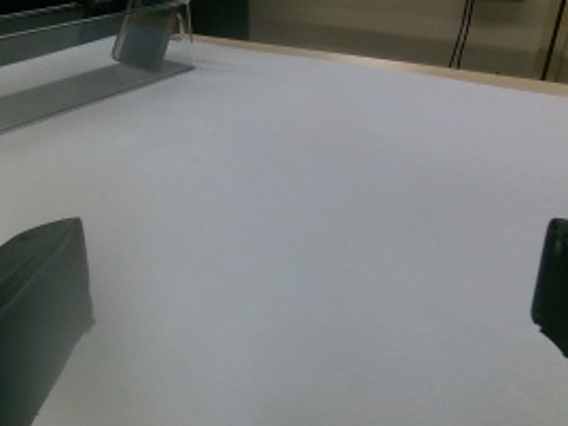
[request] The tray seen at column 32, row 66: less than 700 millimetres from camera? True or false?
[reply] true
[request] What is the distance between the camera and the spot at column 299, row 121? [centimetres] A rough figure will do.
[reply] Somewhere near 37 centimetres.
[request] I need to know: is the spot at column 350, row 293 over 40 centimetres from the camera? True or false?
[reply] false
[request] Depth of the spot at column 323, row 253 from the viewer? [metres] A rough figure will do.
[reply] 0.23 metres.
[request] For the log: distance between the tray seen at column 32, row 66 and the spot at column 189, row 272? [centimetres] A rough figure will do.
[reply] About 27 centimetres apart.
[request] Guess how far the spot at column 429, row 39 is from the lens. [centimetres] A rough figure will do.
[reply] The spot at column 429, row 39 sits about 149 centimetres away.
